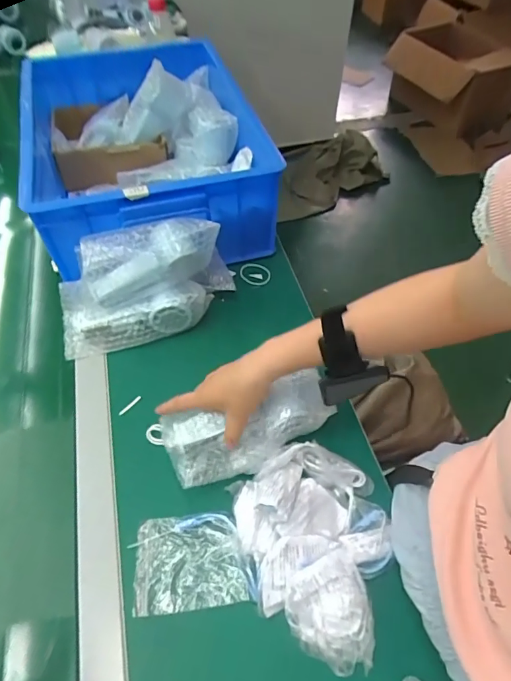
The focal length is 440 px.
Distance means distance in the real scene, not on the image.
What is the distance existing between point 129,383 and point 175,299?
0.407ft

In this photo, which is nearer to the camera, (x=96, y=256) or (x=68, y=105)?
(x=96, y=256)

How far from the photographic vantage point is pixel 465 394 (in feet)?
4.361

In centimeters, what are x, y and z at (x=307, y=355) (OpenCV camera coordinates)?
(5.0, 1.4, 42.5)

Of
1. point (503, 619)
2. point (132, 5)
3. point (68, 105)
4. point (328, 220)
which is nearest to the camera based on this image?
point (503, 619)

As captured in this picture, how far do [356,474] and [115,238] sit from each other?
0.404 m

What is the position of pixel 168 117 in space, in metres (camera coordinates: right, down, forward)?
(-0.155, -0.399, 0.779)

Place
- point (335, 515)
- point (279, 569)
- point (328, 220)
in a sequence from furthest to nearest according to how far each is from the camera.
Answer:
point (328, 220)
point (335, 515)
point (279, 569)

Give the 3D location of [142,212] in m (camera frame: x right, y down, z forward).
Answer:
(-0.145, -0.165, 0.562)

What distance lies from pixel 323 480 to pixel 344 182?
1807 millimetres

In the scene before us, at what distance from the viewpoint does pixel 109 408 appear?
54.8 cm

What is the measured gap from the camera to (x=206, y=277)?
622 millimetres

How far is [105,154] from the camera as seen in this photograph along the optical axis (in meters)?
0.746

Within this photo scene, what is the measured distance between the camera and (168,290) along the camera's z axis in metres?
0.580

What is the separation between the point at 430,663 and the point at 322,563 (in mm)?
147

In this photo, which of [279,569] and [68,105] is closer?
[279,569]

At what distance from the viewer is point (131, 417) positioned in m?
0.545

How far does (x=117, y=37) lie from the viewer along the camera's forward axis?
0.978 metres

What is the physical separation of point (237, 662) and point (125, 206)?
52.5cm

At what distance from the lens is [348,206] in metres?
2.049

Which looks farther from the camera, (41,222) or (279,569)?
(41,222)

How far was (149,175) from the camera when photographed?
0.719m

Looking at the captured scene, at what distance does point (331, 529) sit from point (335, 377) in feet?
0.531
